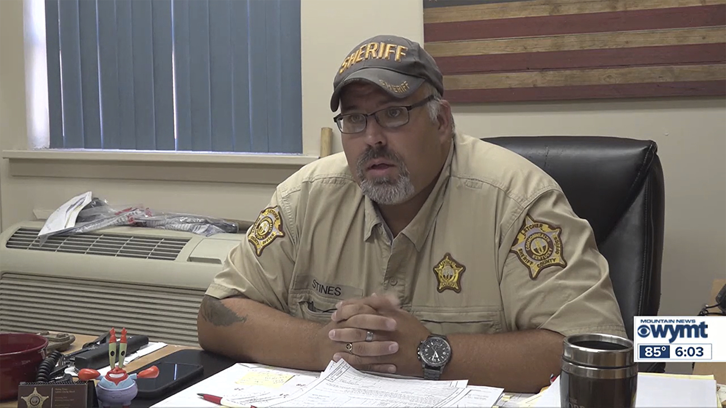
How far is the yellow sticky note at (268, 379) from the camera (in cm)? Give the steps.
Opposite edges: (235, 383), (294, 375)
True span parallel to the image plane ≈ 10.2 cm
Span in pixels = √((294 − 235)² + (383 − 375)²) = 60 px
Focal length ≈ 690 px
Depth = focal length × true span ÷ span in pixels = 690 × 10.2 ÷ 60 = 117.3 cm
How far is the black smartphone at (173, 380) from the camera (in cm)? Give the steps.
Opposite edges: (137, 378), (201, 378)
True span parallel to the image plane ≈ 10.8 cm
Span in pixels = 201 − 137 = 64 px
Depth = focal length × true span ÷ span in pixels = 690 × 10.8 ÷ 64 = 116.4 cm
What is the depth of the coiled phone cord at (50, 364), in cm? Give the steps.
Opposite edges: (59, 351), (41, 382)
True span parallel to the image plane ≈ 6.0 cm
Span in pixels = √((59 − 41)² + (382 − 351)²) = 36 px
Depth = focal length × true span ÷ span in pixels = 690 × 6.0 ÷ 36 = 115.0 cm
